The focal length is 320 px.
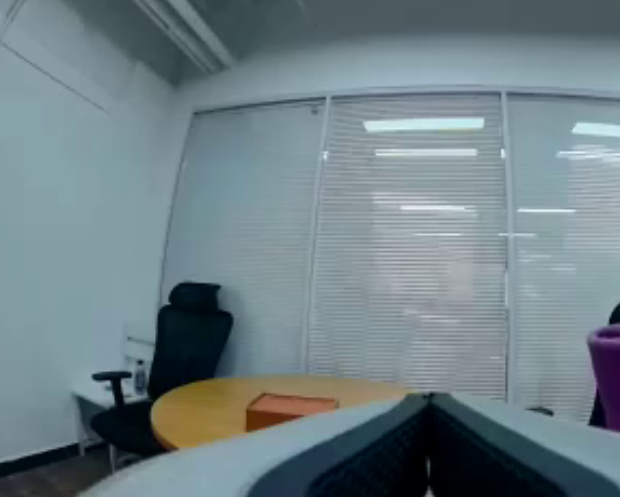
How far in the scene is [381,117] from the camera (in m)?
1.981

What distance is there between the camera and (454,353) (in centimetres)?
156.2

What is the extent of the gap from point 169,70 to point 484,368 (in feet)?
10.673

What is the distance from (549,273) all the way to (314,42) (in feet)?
7.674

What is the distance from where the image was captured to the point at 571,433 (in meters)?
0.060

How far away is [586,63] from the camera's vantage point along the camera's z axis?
4.740ft

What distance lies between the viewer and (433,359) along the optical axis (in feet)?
5.265

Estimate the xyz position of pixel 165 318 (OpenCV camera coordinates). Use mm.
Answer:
(-935, 438, 2160)

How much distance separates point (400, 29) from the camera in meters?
2.047

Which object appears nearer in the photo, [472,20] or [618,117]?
[618,117]

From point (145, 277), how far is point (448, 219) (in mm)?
2118

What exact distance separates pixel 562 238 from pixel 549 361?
2.276 feet

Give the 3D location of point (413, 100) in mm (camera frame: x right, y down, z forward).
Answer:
(616, -965, 1912)

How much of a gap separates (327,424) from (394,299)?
68.13 inches

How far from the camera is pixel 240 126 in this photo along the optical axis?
7.955 feet

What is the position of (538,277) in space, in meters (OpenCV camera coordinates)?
(1.186, 0.171, 1.428)

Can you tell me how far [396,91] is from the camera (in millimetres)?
1947

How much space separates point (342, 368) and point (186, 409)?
0.939 meters

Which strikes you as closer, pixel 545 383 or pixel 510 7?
pixel 545 383

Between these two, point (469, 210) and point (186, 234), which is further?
point (186, 234)

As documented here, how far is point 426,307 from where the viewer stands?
1665 mm
